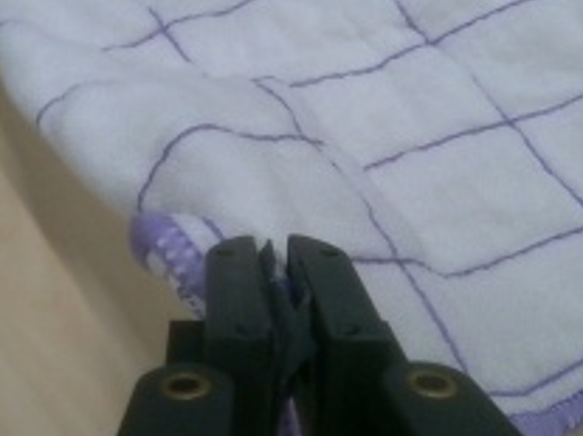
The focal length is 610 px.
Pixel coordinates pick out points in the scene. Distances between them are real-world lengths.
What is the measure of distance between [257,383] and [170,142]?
82 mm

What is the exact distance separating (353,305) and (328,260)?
0.051 ft

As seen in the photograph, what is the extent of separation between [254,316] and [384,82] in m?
0.161

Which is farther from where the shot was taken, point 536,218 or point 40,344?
point 536,218

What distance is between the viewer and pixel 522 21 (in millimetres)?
247

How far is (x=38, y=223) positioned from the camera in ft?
0.603

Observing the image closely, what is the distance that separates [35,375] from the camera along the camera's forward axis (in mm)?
158

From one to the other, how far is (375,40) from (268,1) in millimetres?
44

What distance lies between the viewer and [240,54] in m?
0.225

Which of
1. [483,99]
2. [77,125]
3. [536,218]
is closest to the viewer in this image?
[77,125]

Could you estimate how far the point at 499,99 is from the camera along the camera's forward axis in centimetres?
22.4

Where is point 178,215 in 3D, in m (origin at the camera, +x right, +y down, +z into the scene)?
(-0.024, -0.001, 0.130)

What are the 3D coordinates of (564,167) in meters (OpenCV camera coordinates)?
(0.087, -0.016, 0.210)

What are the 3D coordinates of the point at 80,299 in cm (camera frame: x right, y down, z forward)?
(-6.2, 2.4, 17.1)

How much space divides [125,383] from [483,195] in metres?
0.123

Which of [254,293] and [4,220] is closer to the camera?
[254,293]

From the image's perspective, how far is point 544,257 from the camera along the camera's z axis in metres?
0.190

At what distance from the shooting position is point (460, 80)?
0.750 feet

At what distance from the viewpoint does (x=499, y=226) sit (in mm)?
196

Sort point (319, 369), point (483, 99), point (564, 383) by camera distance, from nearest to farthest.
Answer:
point (319, 369) < point (564, 383) < point (483, 99)

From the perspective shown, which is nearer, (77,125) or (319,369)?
(319,369)

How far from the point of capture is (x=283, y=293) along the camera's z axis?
0.095 m

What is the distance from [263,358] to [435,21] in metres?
0.201
